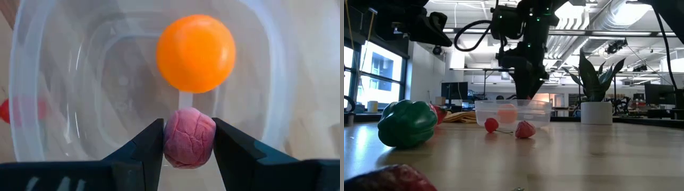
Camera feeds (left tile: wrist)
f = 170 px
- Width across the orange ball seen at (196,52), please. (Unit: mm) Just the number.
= 51
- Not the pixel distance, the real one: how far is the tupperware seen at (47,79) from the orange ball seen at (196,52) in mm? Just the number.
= 130
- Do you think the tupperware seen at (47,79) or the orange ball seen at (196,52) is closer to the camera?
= orange ball
